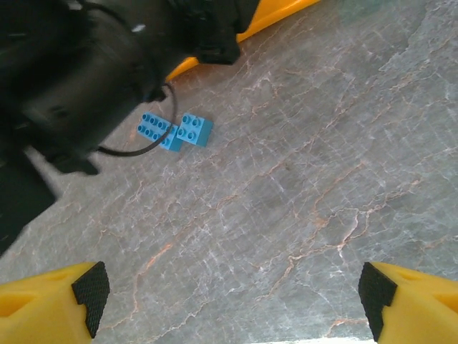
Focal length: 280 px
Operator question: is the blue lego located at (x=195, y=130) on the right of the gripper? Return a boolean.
false
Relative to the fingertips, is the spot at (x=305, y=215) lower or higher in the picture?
higher
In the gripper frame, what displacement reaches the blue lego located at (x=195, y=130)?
left by 4.3 centimetres, down by 3.0 centimetres, forward by 24.5 centimetres
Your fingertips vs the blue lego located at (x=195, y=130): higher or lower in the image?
lower
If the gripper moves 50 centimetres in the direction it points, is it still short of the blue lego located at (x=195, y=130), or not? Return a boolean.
false
